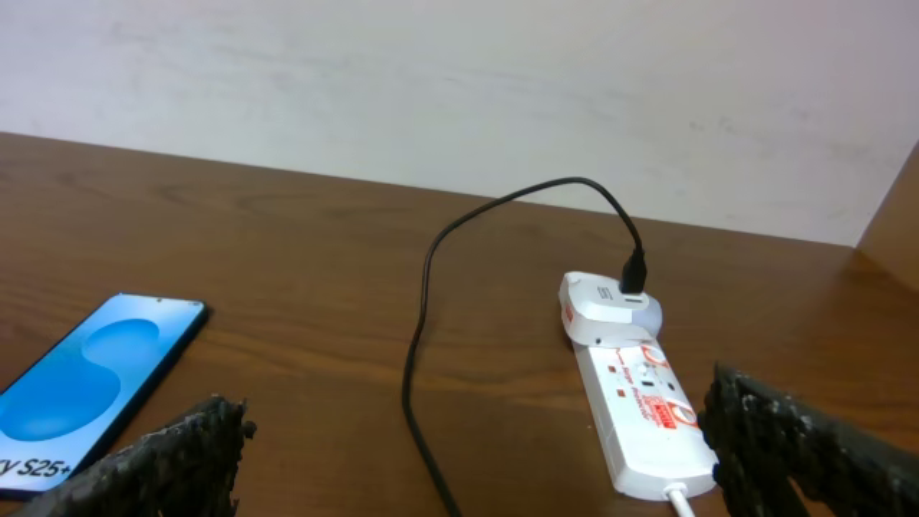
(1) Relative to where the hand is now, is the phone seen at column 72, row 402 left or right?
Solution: left
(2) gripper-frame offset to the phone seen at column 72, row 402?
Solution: Left 8.9 inches, then down 4.7 inches, then forward 5.4 inches.
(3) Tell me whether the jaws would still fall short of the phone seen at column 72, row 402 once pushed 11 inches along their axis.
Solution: No.
